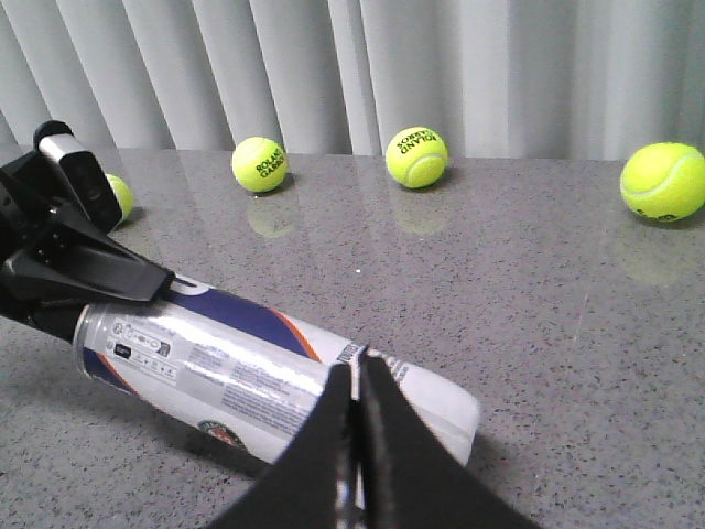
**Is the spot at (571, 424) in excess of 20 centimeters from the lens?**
Yes.

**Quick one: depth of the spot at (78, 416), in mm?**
394 millimeters.

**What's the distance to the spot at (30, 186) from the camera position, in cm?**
32.7 centimeters.

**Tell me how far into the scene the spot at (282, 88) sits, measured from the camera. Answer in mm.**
752 millimeters.

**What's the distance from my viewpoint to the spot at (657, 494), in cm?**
27.0 centimeters.

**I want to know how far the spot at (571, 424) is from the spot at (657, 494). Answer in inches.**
2.1 inches.

